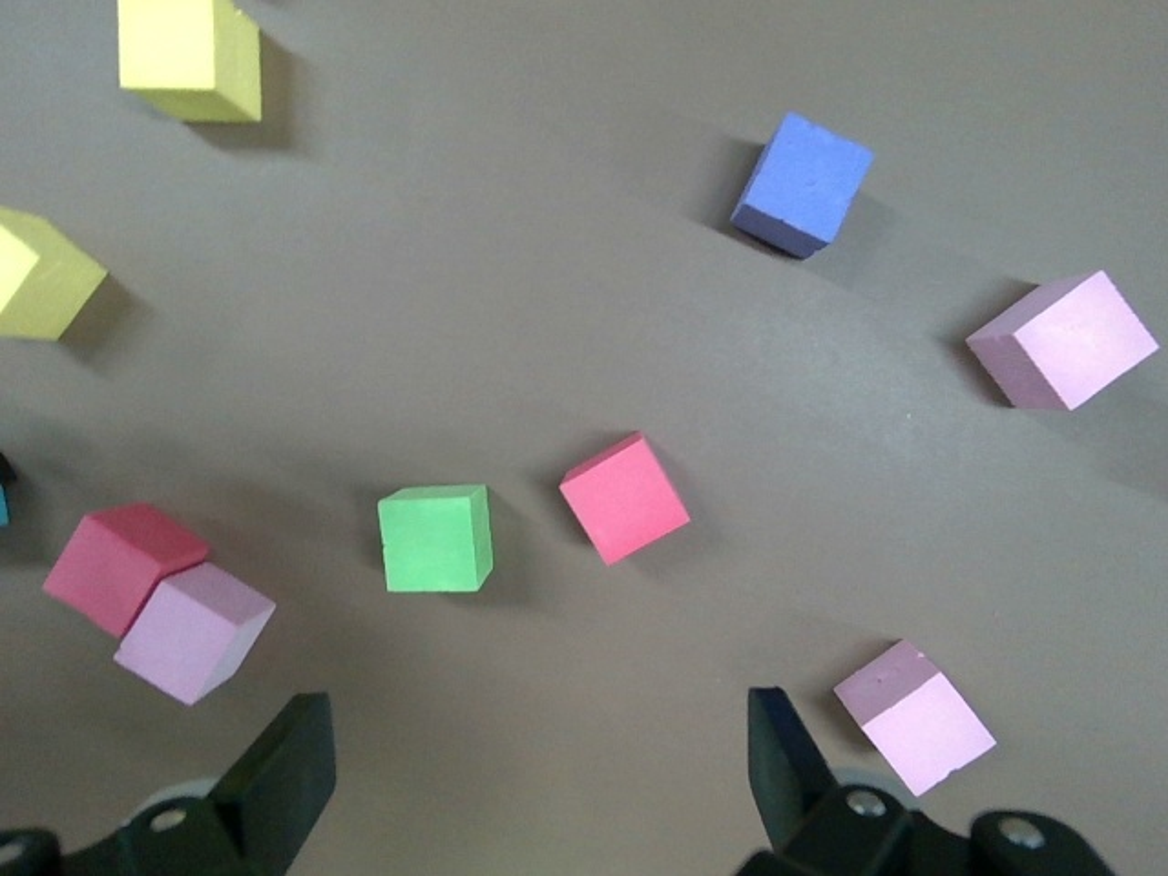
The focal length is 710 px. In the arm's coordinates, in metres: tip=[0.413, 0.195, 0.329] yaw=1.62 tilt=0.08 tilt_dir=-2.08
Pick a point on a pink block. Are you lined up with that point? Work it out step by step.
Pink block: at (623, 497)
Where the gripper would land: (597, 504)
Gap right in the picture ~ 0.015 m
Gap up in the picture ~ 0.004 m
Picture right, in the arm's axes = (cos(yaw), sin(yaw)) = (cos(1.62), sin(1.62)) = (-0.049, 0.999)
Picture up, in the arm's axes = (-sin(yaw), cos(yaw)) = (-0.999, -0.049)
Move = gap right * picture right + gap up * picture up = 0.015 * (-0.049, 0.999) + 0.004 * (-0.999, -0.049) = (-0.005, 0.015) m
Target = tip + move = (0.413, 0.195) + (-0.005, 0.015) = (0.408, 0.210) m
Distance to move = sqrt((-0.005)**2 + 0.015**2) = 0.016 m
Lined up (within 0.02 m)? 0.016 < 0.02, so yes
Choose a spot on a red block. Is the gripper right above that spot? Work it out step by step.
Red block: at (123, 548)
Where the gripper would land: (597, 504)
Gap right in the picture ~ -0.306 m
Gap up in the picture ~ -0.027 m
Picture right, in the arm's axes = (cos(yaw), sin(yaw)) = (cos(1.62), sin(1.62)) = (-0.049, 0.999)
Picture up, in the arm's axes = (-sin(yaw), cos(yaw)) = (-0.999, -0.049)
Move = gap right * picture right + gap up * picture up = -0.306 * (-0.049, 0.999) + (-0.027) * (-0.999, -0.049) = (0.042, -0.304) m
Target = tip + move = (0.413, 0.195) + (0.042, -0.304) = (0.455, -0.109) m
Distance to move = sqrt(0.042**2 + (-0.304)**2) = 0.307 m
Lined up (within 0.02 m)? 0.307 >= 0.02, so no
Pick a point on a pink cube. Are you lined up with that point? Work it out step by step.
Pink cube: at (1072, 336)
Where the gripper would land: (597, 504)
Gap right in the picture ~ 0.284 m
Gap up in the picture ~ 0.099 m
Picture right, in the arm's axes = (cos(yaw), sin(yaw)) = (cos(1.62), sin(1.62)) = (-0.049, 0.999)
Picture up, in the arm's axes = (-sin(yaw), cos(yaw)) = (-0.999, -0.049)
Move = gap right * picture right + gap up * picture up = 0.284 * (-0.049, 0.999) + 0.099 * (-0.999, -0.049) = (-0.113, 0.279) m
Target = tip + move = (0.413, 0.195) + (-0.113, 0.279) = (0.300, 0.474) m
Distance to move = sqrt((-0.113)**2 + 0.279**2) = 0.301 m
Lined up (within 0.02 m)? 0.301 >= 0.02, so no
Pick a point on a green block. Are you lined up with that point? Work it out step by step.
Green block: at (435, 528)
Where the gripper would land: (597, 504)
Gap right in the picture ~ -0.102 m
Gap up in the picture ~ -0.014 m
Picture right, in the arm's axes = (cos(yaw), sin(yaw)) = (cos(1.62), sin(1.62)) = (-0.049, 0.999)
Picture up, in the arm's axes = (-sin(yaw), cos(yaw)) = (-0.999, -0.049)
Move = gap right * picture right + gap up * picture up = -0.102 * (-0.049, 0.999) + (-0.014) * (-0.999, -0.049) = (0.019, -0.101) m
Target = tip + move = (0.413, 0.195) + (0.019, -0.101) = (0.432, 0.094) m
Distance to move = sqrt(0.019**2 + (-0.101)**2) = 0.103 m
Lined up (within 0.02 m)? 0.103 >= 0.02, so no
